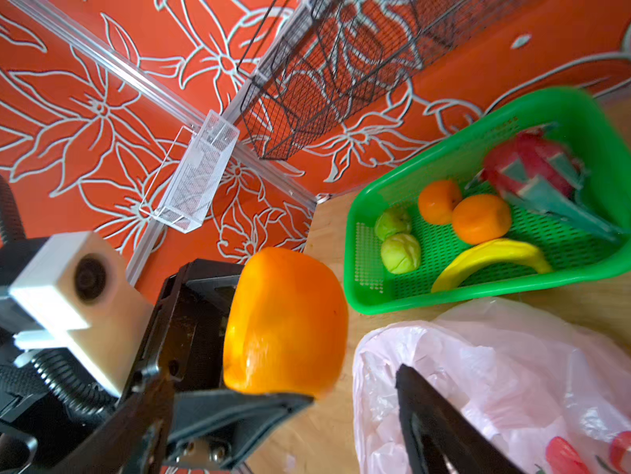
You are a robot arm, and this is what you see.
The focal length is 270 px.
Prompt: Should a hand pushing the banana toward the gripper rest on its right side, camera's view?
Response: yes

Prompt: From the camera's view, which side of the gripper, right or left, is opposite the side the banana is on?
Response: left

